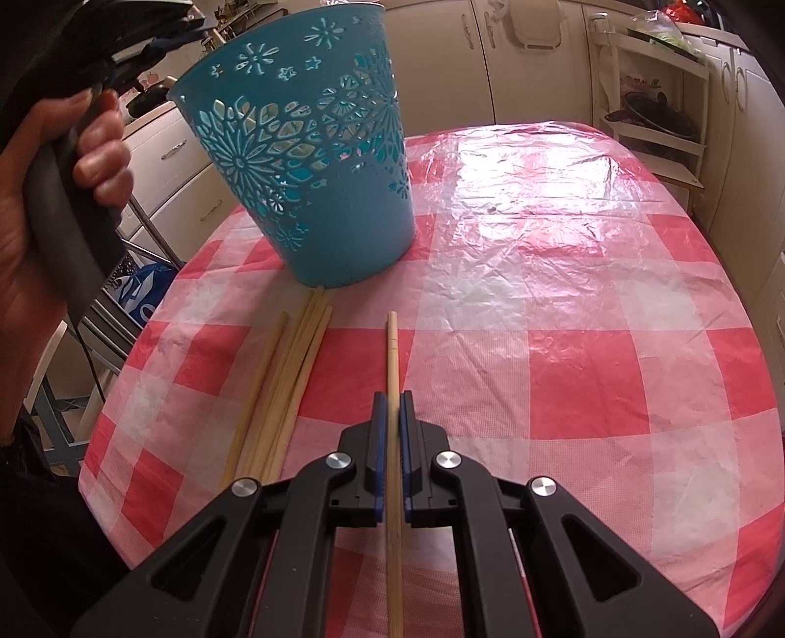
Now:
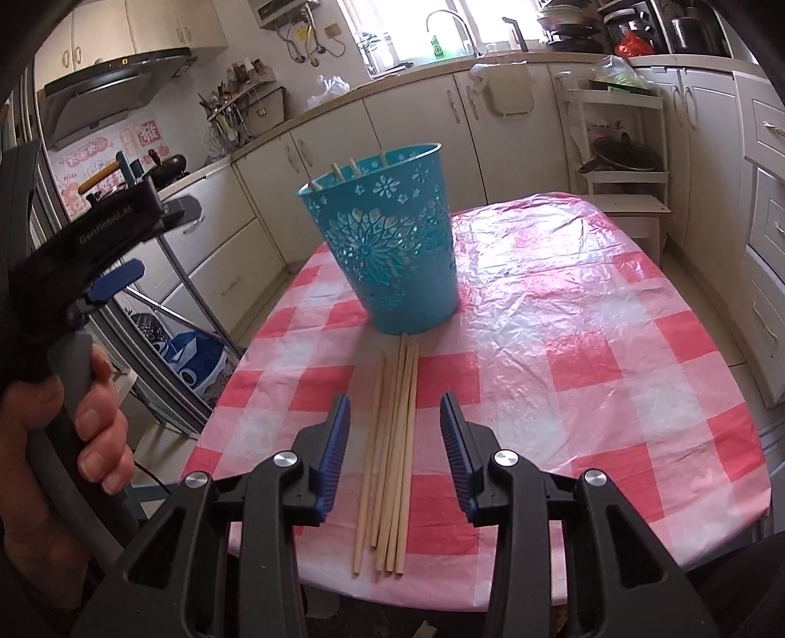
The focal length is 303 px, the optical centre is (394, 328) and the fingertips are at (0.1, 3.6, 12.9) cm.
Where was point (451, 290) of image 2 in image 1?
[395, 224]
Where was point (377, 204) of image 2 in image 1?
[244, 88]
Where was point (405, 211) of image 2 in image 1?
[293, 93]
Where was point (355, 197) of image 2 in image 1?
[212, 83]
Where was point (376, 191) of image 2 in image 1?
[239, 67]
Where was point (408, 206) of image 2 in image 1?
[298, 86]
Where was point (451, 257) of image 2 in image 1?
[394, 174]
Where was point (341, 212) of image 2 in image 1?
[202, 110]
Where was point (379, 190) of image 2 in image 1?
[244, 65]
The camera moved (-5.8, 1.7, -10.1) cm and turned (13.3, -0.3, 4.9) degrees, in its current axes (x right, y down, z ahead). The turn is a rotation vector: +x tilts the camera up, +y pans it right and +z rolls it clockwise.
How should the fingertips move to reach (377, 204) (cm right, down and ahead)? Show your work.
Same point in image 1: (244, 88)
Lens distortion: too large to triangulate
Estimated depth ≈ 20.7 cm
Right of the camera ≈ -1.2 cm
Down from the camera ≈ -9.0 cm
Offset = (right, down, depth) - fingertips = (-1.2, -9.0, 20.7) - (0.1, 3.6, 12.9) = (-1.3, -12.6, 7.8) cm
If I closed now, would that point be between the fingertips? no
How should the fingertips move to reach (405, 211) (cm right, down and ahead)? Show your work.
Same point in image 1: (293, 93)
Lens distortion: too large to triangulate
Estimated depth ≈ 21.5 cm
Right of the camera ≈ 0.9 cm
Down from the camera ≈ -8.8 cm
Offset = (right, down, depth) - fingertips = (0.9, -8.8, 21.5) - (0.1, 3.6, 12.9) = (0.8, -12.4, 8.6) cm
If I closed now, would that point be between the fingertips? no
